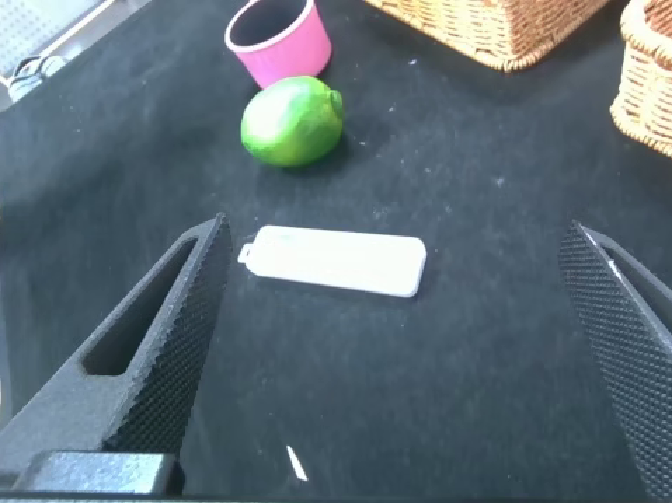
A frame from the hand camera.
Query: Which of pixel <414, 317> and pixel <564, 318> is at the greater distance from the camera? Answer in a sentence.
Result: My answer is pixel <414, 317>.
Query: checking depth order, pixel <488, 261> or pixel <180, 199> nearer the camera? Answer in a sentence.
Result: Pixel <488, 261> is closest.
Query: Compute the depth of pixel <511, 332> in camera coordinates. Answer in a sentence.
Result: Its depth is about 0.242 m.
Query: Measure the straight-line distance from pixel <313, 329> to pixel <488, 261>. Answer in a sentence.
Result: The distance is about 0.118 m.
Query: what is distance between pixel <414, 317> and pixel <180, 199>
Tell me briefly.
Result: Around 0.253 m.
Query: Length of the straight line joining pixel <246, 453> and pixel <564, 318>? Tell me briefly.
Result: About 0.196 m apart.
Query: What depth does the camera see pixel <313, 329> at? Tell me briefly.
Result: Approximately 0.294 m.
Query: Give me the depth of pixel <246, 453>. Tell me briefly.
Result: Looks like 0.269 m.
